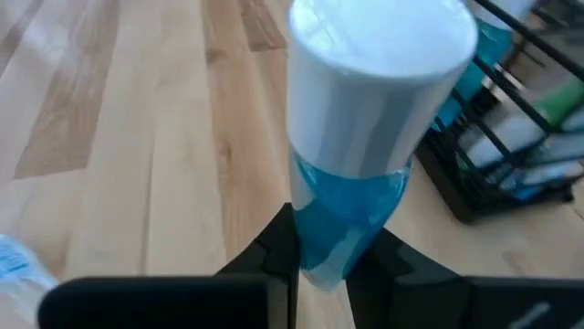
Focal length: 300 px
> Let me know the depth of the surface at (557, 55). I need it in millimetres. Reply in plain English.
The range from the camera to the surface at (557, 55) is 111 mm.
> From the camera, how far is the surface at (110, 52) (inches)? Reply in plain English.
The surface at (110, 52) is at a depth of 11.2 in.
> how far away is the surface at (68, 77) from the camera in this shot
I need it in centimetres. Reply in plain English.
From where the picture was taken, the surface at (68, 77) is about 26.1 cm away.
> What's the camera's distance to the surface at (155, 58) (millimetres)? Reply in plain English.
The surface at (155, 58) has a depth from the camera of 281 mm.
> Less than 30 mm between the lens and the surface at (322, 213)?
no
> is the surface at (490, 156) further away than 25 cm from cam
no
